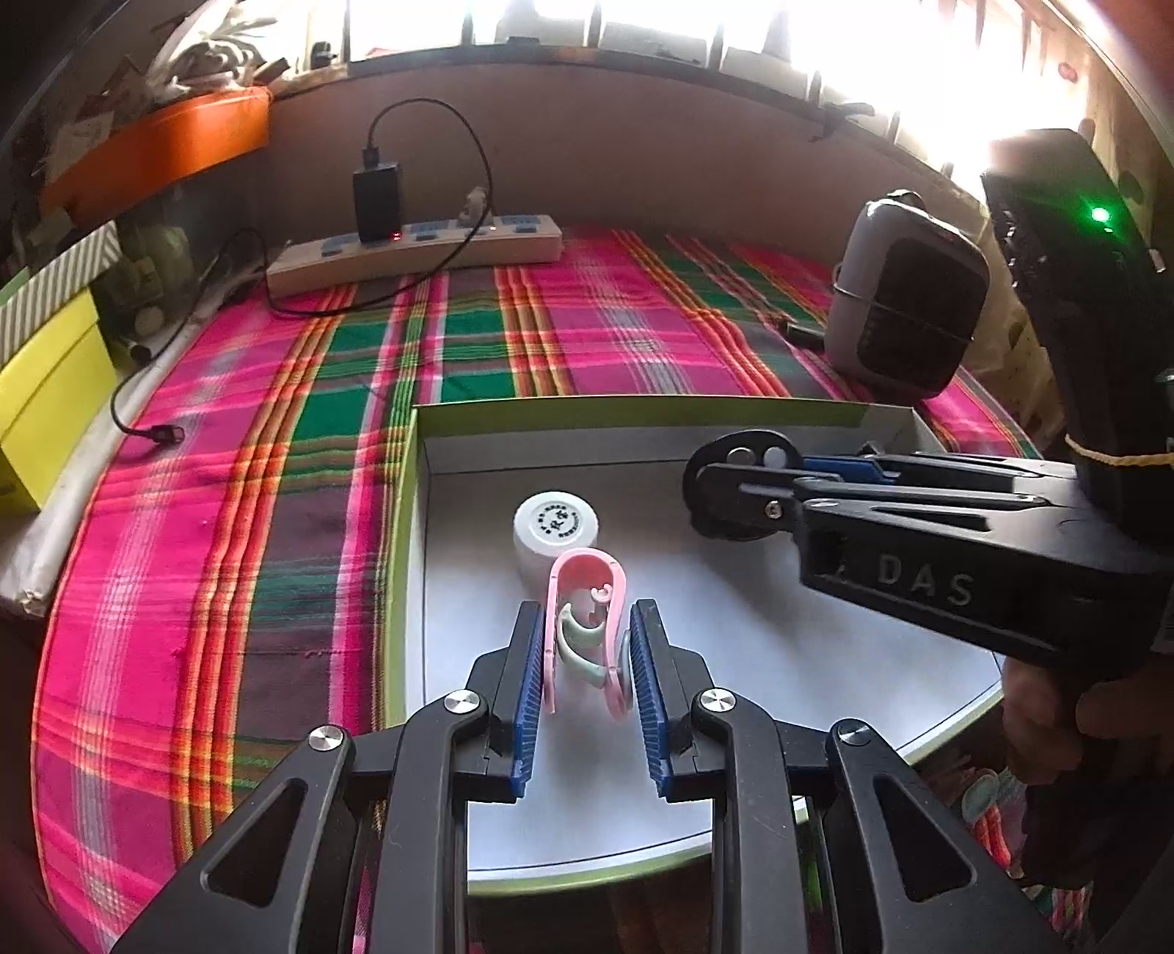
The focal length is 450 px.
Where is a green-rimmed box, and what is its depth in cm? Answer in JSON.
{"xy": [632, 408], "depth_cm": 16.8}
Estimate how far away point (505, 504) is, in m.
0.169
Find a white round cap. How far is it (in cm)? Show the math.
Location: (556, 523)
Opposite edges: (519, 566), (581, 498)
Apparent span = √((581 - 519)² + (566 - 498)²) = 92 px
True span ≈ 3.0 cm
Distance = focal length × true span / apparent span = 450 × 3.0 / 92 = 14.7 cm
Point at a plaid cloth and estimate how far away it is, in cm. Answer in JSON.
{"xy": [294, 470], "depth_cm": 17.1}
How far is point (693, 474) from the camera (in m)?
0.166
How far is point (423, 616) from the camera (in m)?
0.135
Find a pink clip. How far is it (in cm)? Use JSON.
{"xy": [588, 624], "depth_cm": 12.9}
